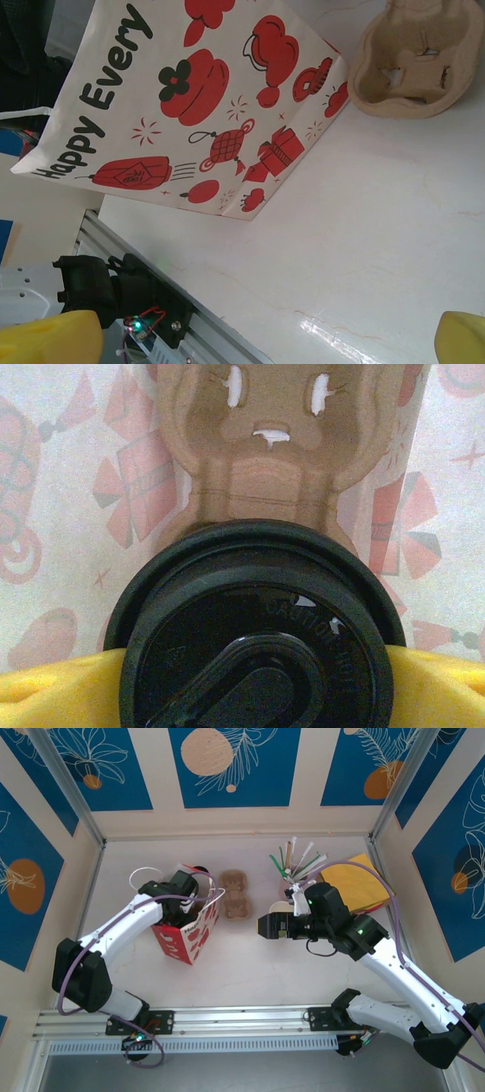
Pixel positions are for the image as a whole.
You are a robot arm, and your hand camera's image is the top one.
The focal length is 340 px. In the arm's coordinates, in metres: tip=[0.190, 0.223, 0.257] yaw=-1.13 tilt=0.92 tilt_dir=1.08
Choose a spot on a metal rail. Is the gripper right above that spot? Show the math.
Metal rail: pixel (239, 363)
Where the gripper would land: (447, 302)
Error right in the image ≈ -0.234 m
Error up in the image ≈ -0.079 m
Image right, in the arm's axes = (cos(yaw), sin(yaw)) = (cos(-1.13), sin(-1.13)) = (0.427, -0.904)
Image up, in the arm's axes = (-sin(yaw), cos(yaw)) = (0.904, 0.427)
Move = error right * image right + error up * image up = -0.234 * (0.427, -0.904) + (-0.079) * (0.904, 0.427) = (-0.171, 0.178) m
New position = tip + move = (0.190, 0.223) + (-0.171, 0.178) = (0.019, 0.401) m
Distance to move = sqrt((-0.171)^2 + 0.178^2) = 0.247 m
Lined up (within 0.02 m)? 0.247 >= 0.02, so no
